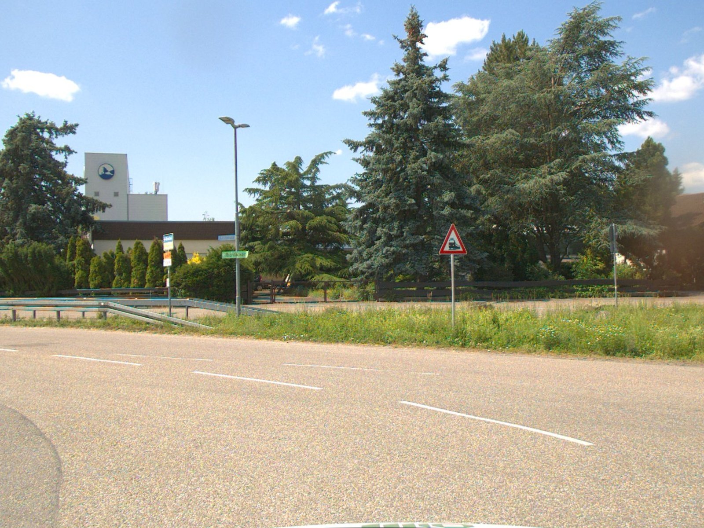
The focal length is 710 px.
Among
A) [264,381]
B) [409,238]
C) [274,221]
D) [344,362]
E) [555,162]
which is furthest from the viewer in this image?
[274,221]

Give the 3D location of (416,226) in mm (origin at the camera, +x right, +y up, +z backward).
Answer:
(3290, 1826, -35947)

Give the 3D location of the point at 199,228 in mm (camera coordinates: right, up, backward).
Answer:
(-9472, 2103, -44514)

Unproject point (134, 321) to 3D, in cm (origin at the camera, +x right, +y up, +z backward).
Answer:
(-679, -171, -2253)

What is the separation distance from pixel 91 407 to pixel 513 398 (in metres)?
5.22

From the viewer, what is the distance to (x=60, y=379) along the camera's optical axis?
11.1 meters

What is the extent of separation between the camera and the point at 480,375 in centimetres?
1165

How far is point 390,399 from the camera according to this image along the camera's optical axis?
29.5ft

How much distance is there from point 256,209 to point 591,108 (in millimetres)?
24231

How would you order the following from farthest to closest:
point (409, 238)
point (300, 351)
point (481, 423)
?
point (409, 238)
point (300, 351)
point (481, 423)

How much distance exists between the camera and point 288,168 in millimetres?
60880

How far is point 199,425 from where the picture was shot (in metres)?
7.42

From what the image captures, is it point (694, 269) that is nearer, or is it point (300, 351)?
point (300, 351)

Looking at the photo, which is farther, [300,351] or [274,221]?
[274,221]

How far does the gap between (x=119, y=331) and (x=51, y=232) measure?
19873mm

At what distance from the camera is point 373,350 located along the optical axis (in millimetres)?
15898

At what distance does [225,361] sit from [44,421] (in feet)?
20.4

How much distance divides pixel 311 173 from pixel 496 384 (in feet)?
164

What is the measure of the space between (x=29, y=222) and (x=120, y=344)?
23775 mm

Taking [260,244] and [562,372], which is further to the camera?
[260,244]

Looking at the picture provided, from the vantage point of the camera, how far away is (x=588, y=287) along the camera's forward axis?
120 ft

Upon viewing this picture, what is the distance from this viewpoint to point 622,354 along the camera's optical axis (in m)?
14.6

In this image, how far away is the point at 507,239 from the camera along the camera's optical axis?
41316 millimetres
